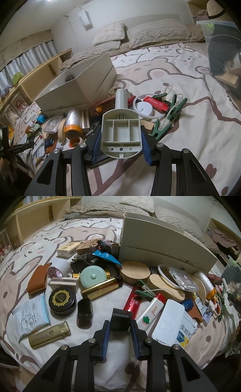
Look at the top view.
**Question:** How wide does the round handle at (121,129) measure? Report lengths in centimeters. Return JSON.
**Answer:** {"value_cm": 4.6}

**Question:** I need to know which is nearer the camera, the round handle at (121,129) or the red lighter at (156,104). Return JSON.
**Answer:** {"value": "round handle"}

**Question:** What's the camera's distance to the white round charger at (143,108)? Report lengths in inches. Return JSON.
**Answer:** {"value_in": 7.7}

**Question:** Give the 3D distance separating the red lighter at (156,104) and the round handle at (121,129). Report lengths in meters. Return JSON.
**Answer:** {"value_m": 0.115}

